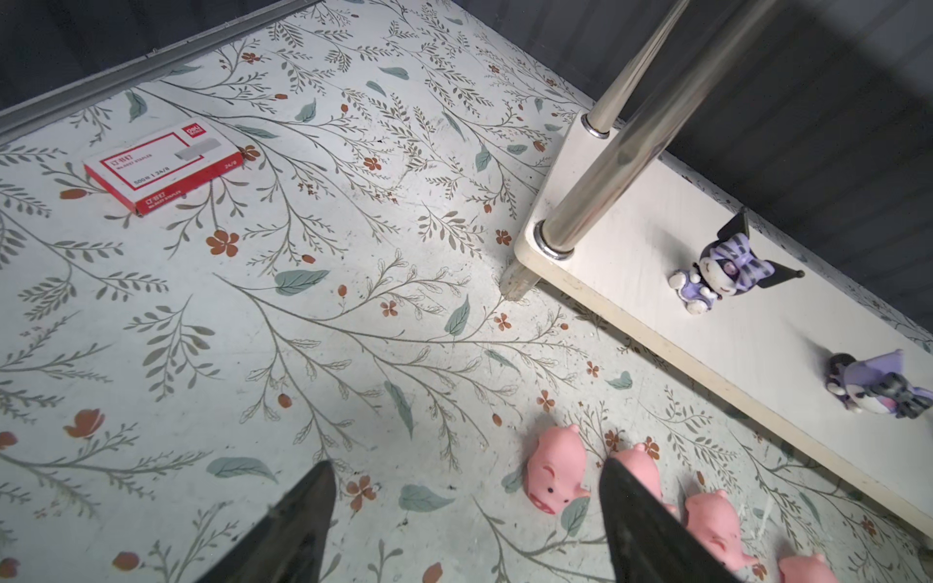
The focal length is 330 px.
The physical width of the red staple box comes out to 4.3 cm.
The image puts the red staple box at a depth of 20.3 cm.
